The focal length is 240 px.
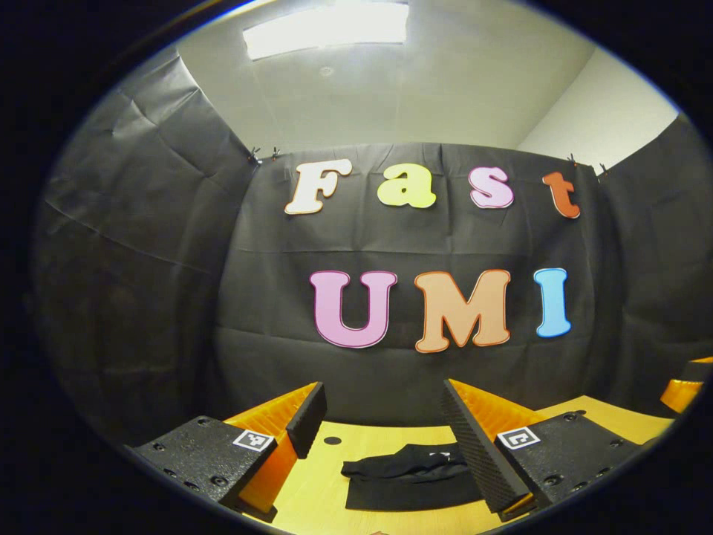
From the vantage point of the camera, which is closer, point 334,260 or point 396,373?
point 396,373

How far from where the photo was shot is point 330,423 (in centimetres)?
62.3

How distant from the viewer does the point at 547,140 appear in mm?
1145

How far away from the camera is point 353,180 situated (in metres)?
0.930

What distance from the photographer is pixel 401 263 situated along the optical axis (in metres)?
0.764

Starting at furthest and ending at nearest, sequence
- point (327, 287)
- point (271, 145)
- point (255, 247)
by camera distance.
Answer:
point (271, 145) > point (255, 247) > point (327, 287)

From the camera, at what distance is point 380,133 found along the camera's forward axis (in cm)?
196.4

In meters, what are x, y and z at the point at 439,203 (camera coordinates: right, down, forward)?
(0.301, -0.269, 0.803)

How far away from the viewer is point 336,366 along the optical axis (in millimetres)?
702

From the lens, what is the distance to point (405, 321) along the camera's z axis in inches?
27.71

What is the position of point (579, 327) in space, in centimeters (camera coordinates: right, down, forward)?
(76.0, 23.7, 50.9)

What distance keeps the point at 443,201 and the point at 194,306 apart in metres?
1.016

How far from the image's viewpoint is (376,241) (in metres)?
0.812

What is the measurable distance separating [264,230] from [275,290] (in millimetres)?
308

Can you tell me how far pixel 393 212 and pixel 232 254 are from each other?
2.298 feet

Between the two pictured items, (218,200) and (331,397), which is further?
(218,200)

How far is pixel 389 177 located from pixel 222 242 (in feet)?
2.517

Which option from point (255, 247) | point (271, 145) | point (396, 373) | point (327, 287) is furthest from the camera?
point (271, 145)

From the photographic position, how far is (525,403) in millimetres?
532

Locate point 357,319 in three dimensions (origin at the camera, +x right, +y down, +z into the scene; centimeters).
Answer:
(0.1, 19.1, 74.1)

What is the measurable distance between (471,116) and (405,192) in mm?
1590

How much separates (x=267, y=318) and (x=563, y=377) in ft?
3.647
